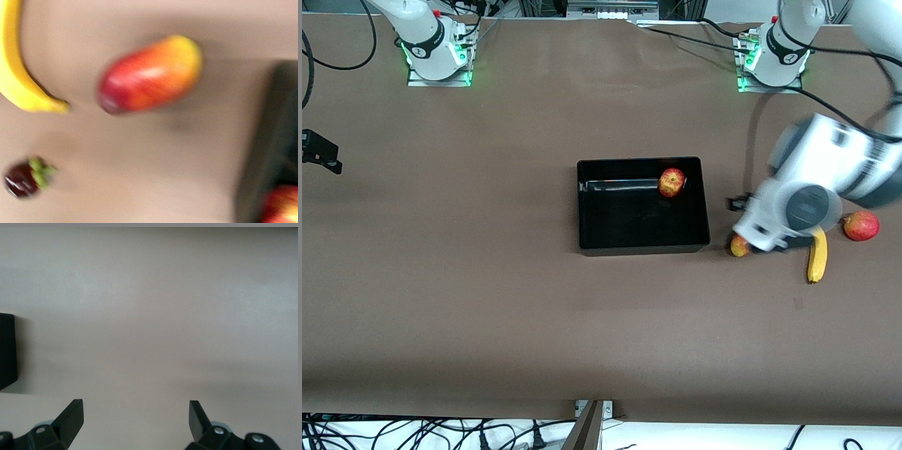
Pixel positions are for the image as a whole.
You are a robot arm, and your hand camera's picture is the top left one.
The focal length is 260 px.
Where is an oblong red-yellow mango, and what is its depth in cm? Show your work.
Pixel: (150, 74)
Edges: (138, 51), (162, 105)
Apparent size = √((162 - 138)² + (105 - 51)²) = 59 px
True size ≈ 6.1 cm
Depth = focal length · true size / apparent size = 260 · 6.1 / 59 = 26.9 cm
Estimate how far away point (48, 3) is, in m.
0.295
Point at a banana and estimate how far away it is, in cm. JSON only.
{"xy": [6, 49], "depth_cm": 31.0}
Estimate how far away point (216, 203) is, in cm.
39.4
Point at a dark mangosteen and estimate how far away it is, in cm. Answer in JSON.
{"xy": [27, 175], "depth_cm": 39.4}
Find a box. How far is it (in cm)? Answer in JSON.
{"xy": [260, 163], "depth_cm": 26.7}
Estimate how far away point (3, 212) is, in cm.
52.4
